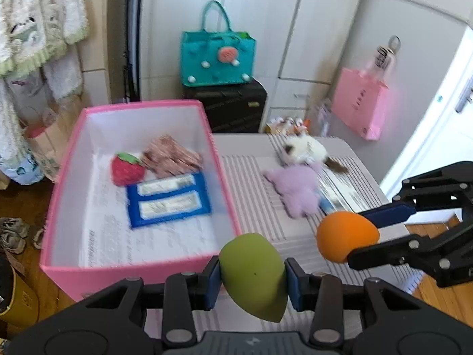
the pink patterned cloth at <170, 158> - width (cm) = 6.4
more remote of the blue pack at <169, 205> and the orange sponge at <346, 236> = blue pack
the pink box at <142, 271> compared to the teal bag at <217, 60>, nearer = pink box
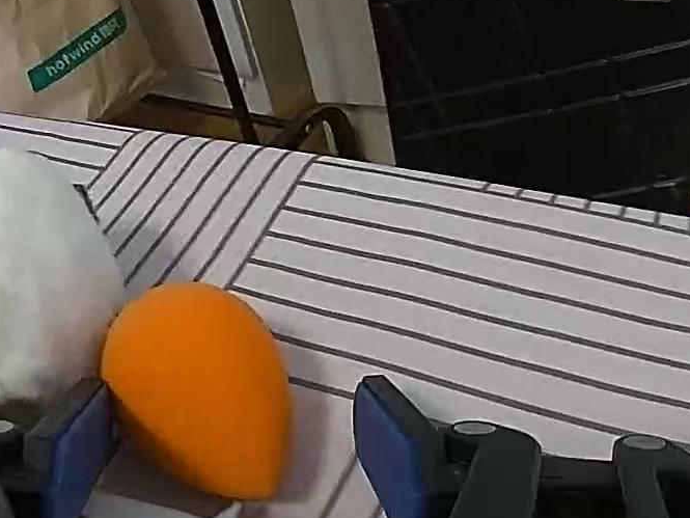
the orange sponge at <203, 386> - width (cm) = 3.3
